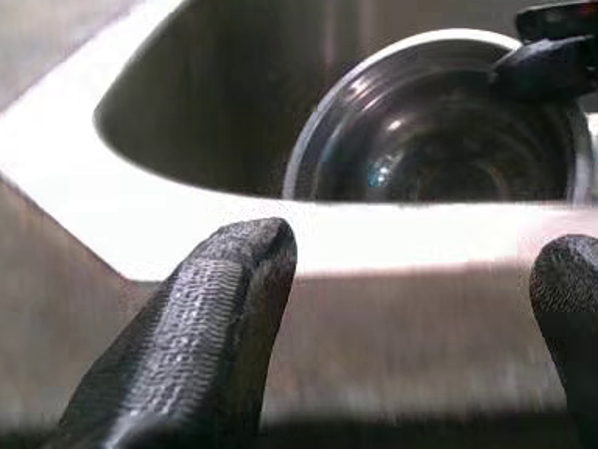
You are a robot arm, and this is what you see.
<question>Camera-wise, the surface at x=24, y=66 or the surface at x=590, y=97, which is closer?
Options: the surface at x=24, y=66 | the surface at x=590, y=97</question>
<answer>the surface at x=590, y=97</answer>
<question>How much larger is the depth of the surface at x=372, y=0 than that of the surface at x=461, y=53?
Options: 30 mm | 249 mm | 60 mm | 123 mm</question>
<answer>249 mm</answer>
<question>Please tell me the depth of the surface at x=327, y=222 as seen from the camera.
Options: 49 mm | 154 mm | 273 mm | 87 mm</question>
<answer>154 mm</answer>
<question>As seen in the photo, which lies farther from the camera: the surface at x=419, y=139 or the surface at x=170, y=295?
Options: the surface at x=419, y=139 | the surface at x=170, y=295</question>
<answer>the surface at x=419, y=139</answer>
